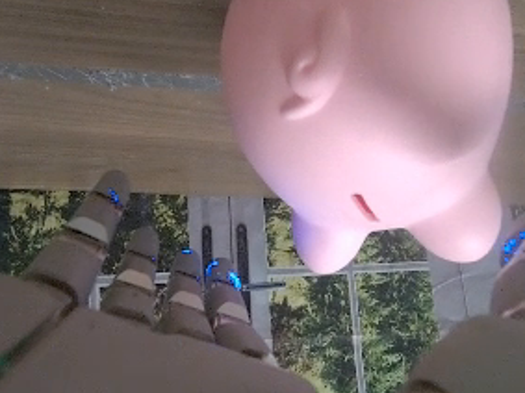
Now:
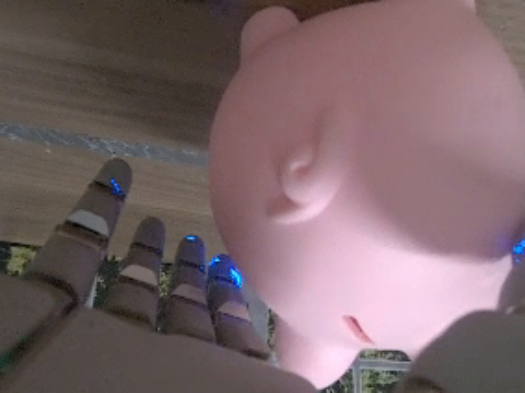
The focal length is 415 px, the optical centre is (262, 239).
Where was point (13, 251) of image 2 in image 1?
[13, 197]
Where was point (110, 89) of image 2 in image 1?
[109, 19]
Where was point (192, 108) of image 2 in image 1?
[188, 31]
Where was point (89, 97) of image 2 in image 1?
[88, 28]
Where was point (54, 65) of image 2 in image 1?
out of view
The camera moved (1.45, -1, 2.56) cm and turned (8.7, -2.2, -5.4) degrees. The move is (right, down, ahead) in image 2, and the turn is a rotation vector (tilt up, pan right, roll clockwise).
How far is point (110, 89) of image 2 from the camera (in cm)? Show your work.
Match in image 1: (109, 19)
Lens distortion: small, but non-square pixels can throw off triangulation
Estimated depth ≈ 21.8 cm
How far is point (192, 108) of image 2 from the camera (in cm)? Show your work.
Match in image 1: (188, 31)
Lens distortion: small, but non-square pixels can throw off triangulation
Estimated depth ≈ 22.7 cm
